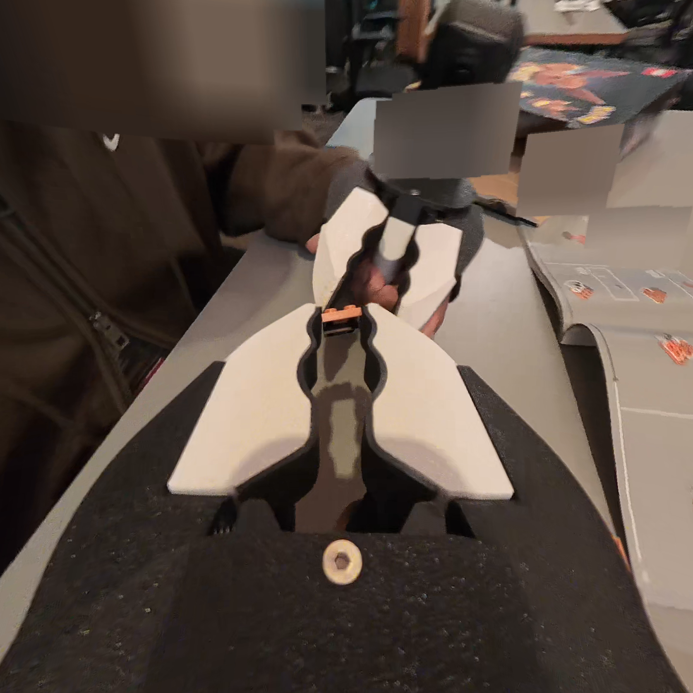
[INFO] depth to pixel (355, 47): 56.6 inches
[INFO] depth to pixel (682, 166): 17.1 inches
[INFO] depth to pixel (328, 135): 81.3 inches
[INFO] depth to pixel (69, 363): 8.6 inches
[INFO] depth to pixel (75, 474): 9.4 inches
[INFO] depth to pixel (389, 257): 8.8 inches
